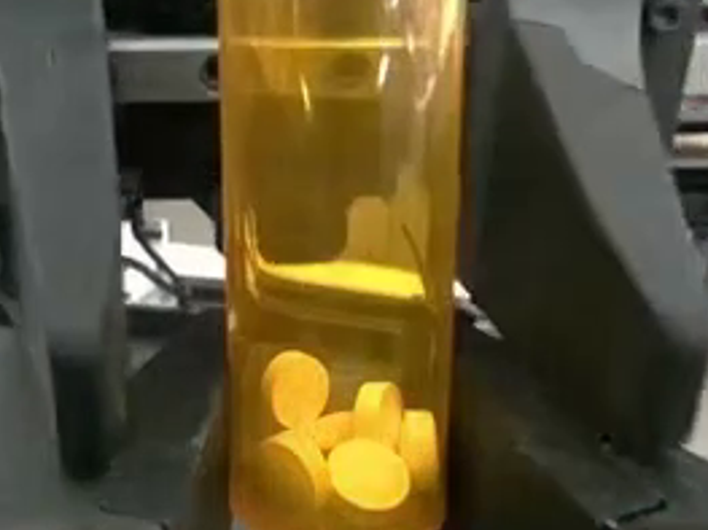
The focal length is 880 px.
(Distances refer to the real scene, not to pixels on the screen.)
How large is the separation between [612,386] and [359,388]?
0.02 m

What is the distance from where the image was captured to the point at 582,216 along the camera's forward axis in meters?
0.08

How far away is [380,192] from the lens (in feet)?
0.27

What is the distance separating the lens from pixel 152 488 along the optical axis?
62 millimetres

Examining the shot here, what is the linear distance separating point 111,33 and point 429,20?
0.07 meters

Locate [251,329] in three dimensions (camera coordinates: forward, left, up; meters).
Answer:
(0.086, 0.010, -0.006)

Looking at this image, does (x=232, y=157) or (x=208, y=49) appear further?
(x=208, y=49)

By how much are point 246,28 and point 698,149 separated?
10.7 cm

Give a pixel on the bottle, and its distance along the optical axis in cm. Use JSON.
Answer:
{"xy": [343, 213], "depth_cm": 8.2}

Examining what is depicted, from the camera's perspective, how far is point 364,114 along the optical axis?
0.264ft

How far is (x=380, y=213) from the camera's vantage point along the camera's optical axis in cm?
8.2

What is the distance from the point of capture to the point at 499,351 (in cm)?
9.3

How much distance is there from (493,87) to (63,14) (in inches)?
1.96

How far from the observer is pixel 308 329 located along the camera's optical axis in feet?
0.27

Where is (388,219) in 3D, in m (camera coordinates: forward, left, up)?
(0.082, -0.003, 0.004)

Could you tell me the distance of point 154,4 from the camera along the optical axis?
5.05 inches

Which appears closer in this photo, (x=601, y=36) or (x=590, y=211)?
(x=590, y=211)

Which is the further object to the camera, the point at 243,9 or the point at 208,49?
the point at 208,49
